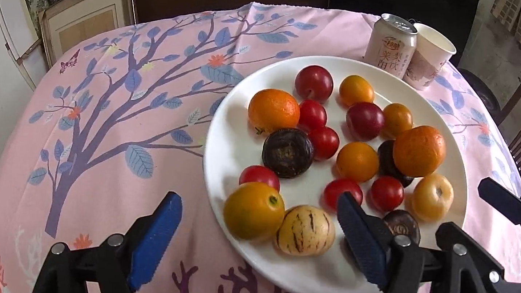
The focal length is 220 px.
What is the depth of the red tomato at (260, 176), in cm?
16.2
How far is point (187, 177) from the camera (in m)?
0.193
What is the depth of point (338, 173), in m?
0.187
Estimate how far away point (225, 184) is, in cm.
16.1
